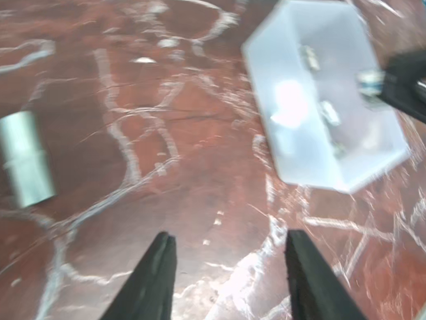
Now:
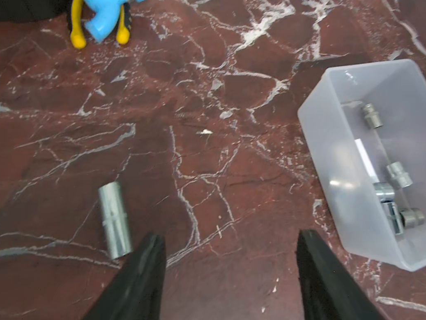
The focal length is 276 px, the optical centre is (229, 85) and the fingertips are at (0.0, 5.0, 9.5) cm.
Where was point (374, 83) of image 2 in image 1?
[318, 25]
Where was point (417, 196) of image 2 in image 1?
[338, 132]
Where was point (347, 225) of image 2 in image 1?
[286, 158]
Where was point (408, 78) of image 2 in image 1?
[347, 23]
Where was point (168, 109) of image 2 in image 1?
[95, 29]
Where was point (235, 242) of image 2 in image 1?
[177, 179]
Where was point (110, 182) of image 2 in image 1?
[14, 113]
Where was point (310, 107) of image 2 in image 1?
[262, 42]
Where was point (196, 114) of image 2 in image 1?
[131, 39]
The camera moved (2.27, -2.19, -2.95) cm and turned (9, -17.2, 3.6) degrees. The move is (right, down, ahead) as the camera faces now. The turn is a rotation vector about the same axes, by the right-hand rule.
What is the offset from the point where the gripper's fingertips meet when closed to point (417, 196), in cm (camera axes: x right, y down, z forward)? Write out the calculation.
In image 1: (338, 132)
Lens distortion: small
Corrected for the turn = (338, 132) rotated by (-9, 17.2, -3.6) degrees = (464, 181)
Parallax in x = 464 - 417 = 47 px
Pixels from centre = 464 - 229 = 235 px
Depth = (focal length * move right - pixels from centre * move ahead) / parallax = (276 * 2.27 - 235 * (-2.95)) / 47 = (626.52 - (-693.25)) / 47 = 1319.77 / 47 = 28.1 cm
Right of the camera ≈ 19.1 cm
Down from the camera ≈ 10.6 cm
From the fingertips = (right, down, depth) - fingertips = (19.1, 10.6, 28.1) - (0.0, 5.0, 9.5) = (19.1, 5.6, 18.6) cm
Between the fingers? no
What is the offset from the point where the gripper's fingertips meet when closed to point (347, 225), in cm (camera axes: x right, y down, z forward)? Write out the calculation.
In image 1: (286, 158)
Lens distortion: small
Corrected for the turn = (286, 158) rotated by (-9, 17.2, -3.6) degrees = (395, 212)
Parallax in x = 395 - 347 = 48 px
Pixels from centre = 395 - 229 = 166 px
Depth = (focal length * move right - pixels from centre * move ahead) / parallax = (276 * 2.27 - 166 * (-2.95)) / 48 = (626.52 - (-489.7)) / 48 = 1116.22 / 48 = 23.3 cm
Right of the camera ≈ 9.9 cm
Down from the camera ≈ 11.1 cm
From the fingertips = (right, down, depth) - fingertips = (9.9, 11.1, 23.3) - (0.0, 5.0, 9.5) = (9.9, 6.1, 13.8) cm
Between the fingers? no
